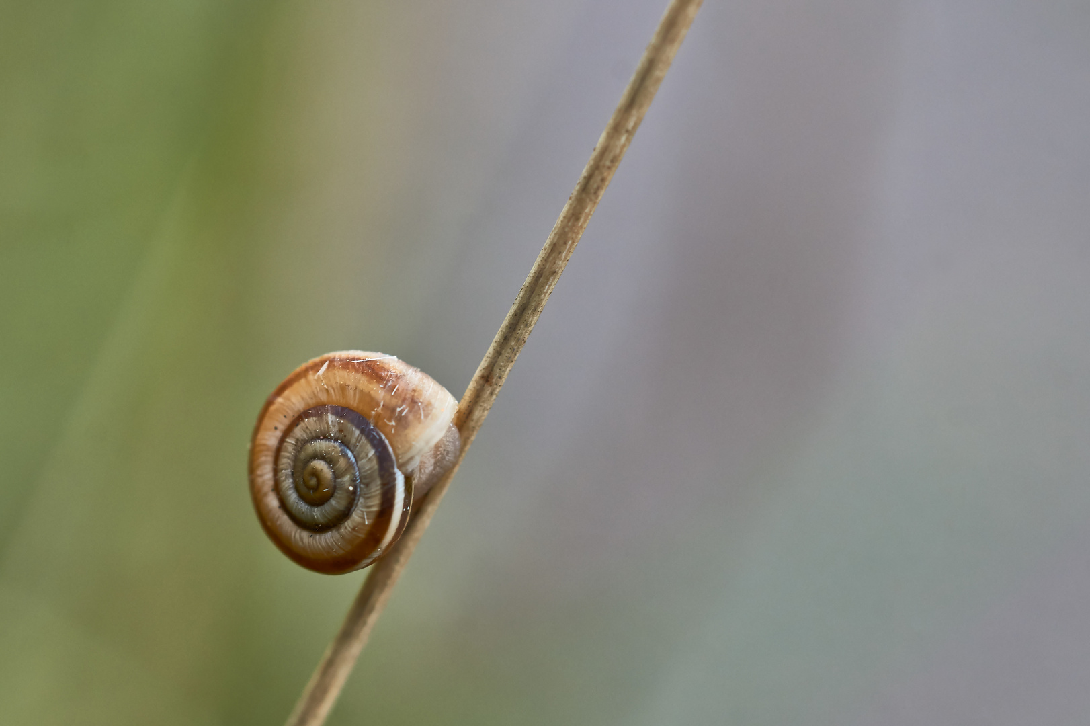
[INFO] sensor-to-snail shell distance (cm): 3.9
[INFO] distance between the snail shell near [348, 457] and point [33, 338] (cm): 3.5
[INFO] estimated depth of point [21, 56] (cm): 5.2
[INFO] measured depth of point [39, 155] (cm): 5.4
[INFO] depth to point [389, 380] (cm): 4.1
